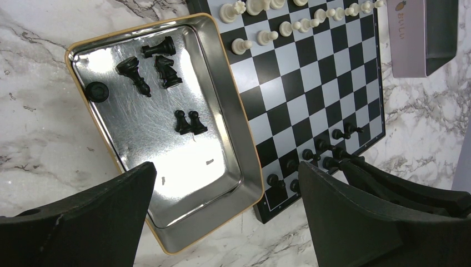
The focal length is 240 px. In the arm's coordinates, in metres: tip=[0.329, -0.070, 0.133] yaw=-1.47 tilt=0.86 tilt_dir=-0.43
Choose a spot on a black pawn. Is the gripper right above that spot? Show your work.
Black pawn: pixel (200, 128)
Spot straight below the gripper: (173, 139)
Gap right in the image ≈ 0.025 m
Gap up in the image ≈ 0.012 m
Image right, in the arm's axes = (cos(yaw), sin(yaw)) = (cos(-1.47), sin(-1.47)) = (0.101, -0.995)
Image up, in the arm's axes = (-sin(yaw), cos(yaw)) = (0.995, 0.101)
Move = gap right × image right + gap up × image up = 0.025 × (0.101, -0.995) + 0.012 × (0.995, 0.101) = (0.014, -0.024) m
Goal = tip + move = (0.329, -0.070) + (0.014, -0.024) = (0.343, -0.094) m
Distance to move = √(0.014² + (-0.024)²) = 0.028 m
Lined up (within 0.02 m)? 0.028 ≥ 0.02, so no
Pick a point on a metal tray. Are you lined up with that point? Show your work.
Metal tray: pixel (208, 181)
Spot straight below the gripper: (173, 139)
Gap right in the image ≈ 0.039 m
Gap up in the image ≈ -0.052 m
Image right, in the arm's axes = (cos(yaw), sin(yaw)) = (cos(-1.47), sin(-1.47)) = (0.101, -0.995)
Image up, in the arm's axes = (-sin(yaw), cos(yaw)) = (0.995, 0.101)
Move = gap right × image right + gap up × image up = 0.039 × (0.101, -0.995) + (-0.052) × (0.995, 0.101) = (-0.048, -0.044) m
Goal = tip + move = (0.329, -0.070) + (-0.048, -0.044) = (0.281, -0.114) m
Distance to move = √((-0.048)² + (-0.044)²) = 0.065 m
Lined up (within 0.02 m)? 0.065 ≥ 0.02, so no
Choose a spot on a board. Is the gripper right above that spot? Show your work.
Board: pixel (308, 78)
Spot straight below the gripper: (173, 139)
Gap right in the image ≈ 0.171 m
Gap up in the image ≈ 0.067 m
Image right, in the arm's axes = (cos(yaw), sin(yaw)) = (cos(-1.47), sin(-1.47)) = (0.101, -0.995)
Image up, in the arm's axes = (-sin(yaw), cos(yaw)) = (0.995, 0.101)
Move = gap right × image right + gap up × image up = 0.171 × (0.101, -0.995) + 0.067 × (0.995, 0.101) = (0.084, -0.163) m
Goal = tip + move = (0.329, -0.070) + (0.084, -0.163) = (0.413, -0.233) m
Distance to move = √(0.084² + (-0.163)²) = 0.183 m
Lined up (within 0.02 m)? 0.183 ≥ 0.02, so no
